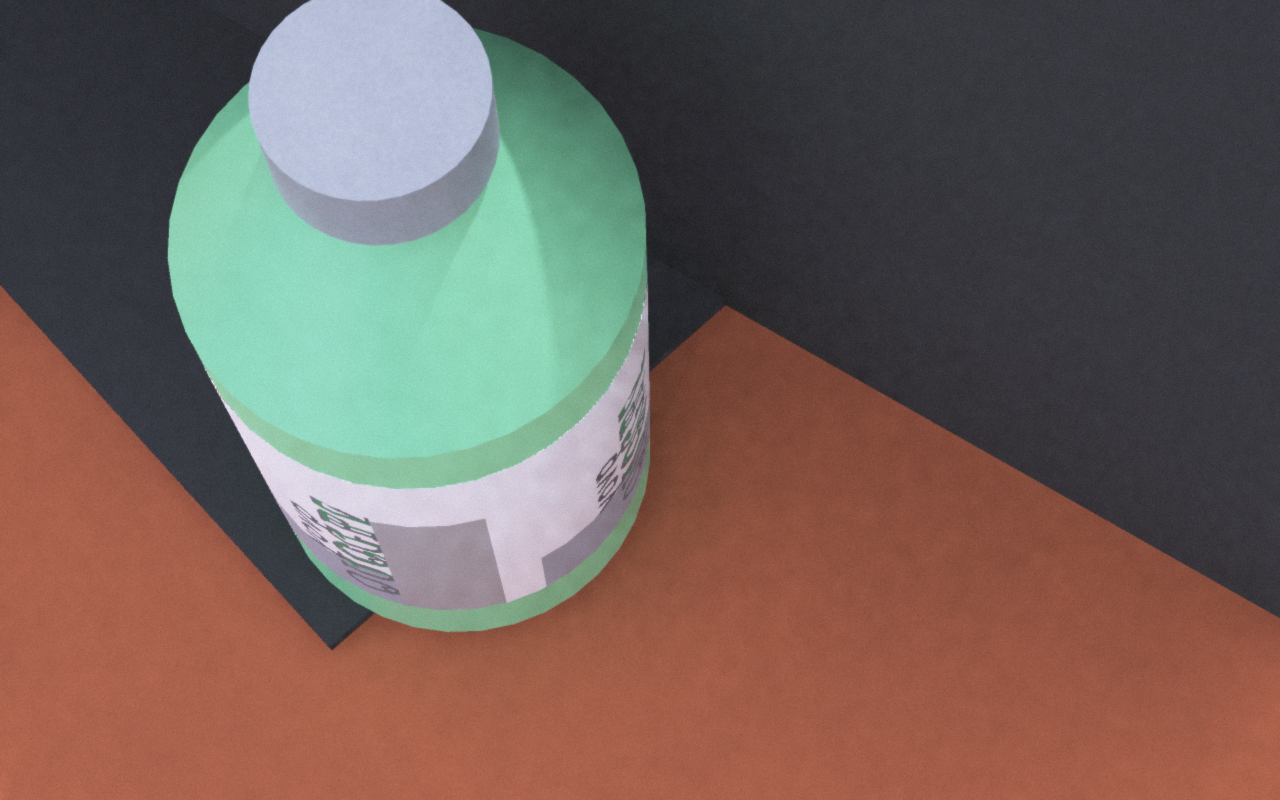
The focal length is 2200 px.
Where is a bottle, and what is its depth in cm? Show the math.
Pixel: (424, 308)
Edge pixels: (181, 319), (647, 311)
Size in pixels = sqrt((647 - 181)**2 + (319 - 311)**2) = 466 px
Real size ~ 6.5 cm
Depth = focal length * real size / size in pixels = 2200 * 6.5 / 466 = 30.7 cm
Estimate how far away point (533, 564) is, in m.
0.357
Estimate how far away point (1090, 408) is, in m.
0.358
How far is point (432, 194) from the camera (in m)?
0.268
